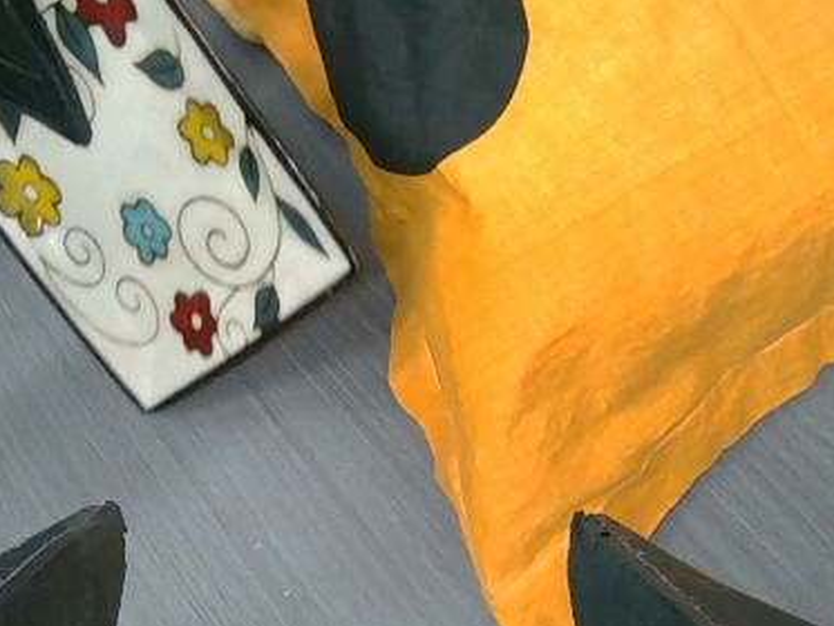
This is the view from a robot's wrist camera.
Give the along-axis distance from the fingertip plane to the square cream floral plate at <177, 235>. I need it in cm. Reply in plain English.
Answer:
30.3 centimeters along the approach axis.
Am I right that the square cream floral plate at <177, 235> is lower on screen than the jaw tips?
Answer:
No.
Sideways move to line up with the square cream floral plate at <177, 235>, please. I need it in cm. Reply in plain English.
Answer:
9.6 centimeters to the left.
